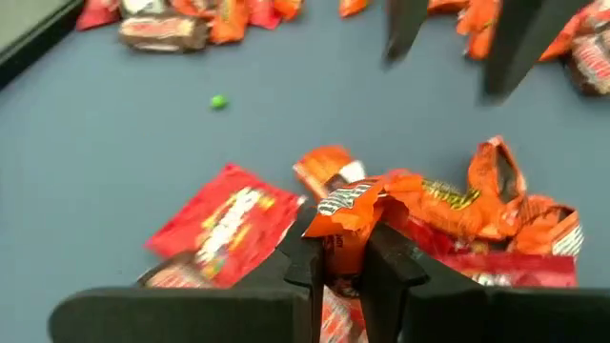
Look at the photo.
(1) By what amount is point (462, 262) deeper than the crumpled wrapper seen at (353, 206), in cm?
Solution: About 8.3 cm
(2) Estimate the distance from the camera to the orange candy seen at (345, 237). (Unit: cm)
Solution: About 8.3 cm
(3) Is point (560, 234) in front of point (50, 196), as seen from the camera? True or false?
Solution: True
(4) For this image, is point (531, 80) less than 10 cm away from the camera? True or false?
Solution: False
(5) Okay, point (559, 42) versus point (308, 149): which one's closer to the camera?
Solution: Point (308, 149)
